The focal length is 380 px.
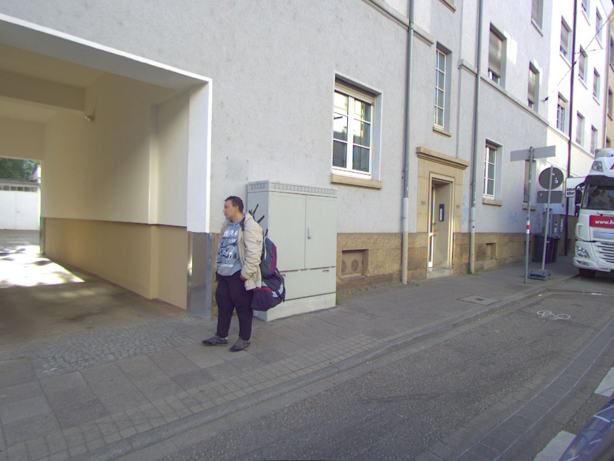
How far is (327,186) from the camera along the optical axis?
659 centimetres

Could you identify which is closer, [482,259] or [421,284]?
[421,284]

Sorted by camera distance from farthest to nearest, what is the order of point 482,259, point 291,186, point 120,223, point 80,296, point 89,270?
point 482,259, point 89,270, point 120,223, point 80,296, point 291,186

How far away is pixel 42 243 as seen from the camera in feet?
41.0

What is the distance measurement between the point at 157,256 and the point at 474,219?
8.49 meters

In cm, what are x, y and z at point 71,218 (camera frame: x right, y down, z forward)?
(-626, -32, 1003)

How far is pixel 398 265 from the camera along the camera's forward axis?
27.2 feet

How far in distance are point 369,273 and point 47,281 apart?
20.6 ft

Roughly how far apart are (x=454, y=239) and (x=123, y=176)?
8049 mm

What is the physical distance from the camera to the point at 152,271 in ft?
20.6

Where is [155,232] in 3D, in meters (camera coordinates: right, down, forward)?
(-2.52, 0.03, 6.31)

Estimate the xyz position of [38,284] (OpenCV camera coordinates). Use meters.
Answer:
(-4.98, 0.97, 7.00)

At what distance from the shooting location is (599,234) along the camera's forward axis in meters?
10.7

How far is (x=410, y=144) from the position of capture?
833cm

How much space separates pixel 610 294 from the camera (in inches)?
329

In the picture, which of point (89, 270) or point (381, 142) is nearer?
point (381, 142)

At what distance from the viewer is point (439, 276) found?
30.8 ft

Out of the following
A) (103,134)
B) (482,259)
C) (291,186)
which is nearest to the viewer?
(291,186)

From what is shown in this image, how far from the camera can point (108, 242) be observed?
25.9 ft

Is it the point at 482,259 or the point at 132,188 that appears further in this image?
the point at 482,259

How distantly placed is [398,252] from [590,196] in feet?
25.9

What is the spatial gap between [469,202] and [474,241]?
1.09m

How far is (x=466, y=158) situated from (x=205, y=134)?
7.59 meters
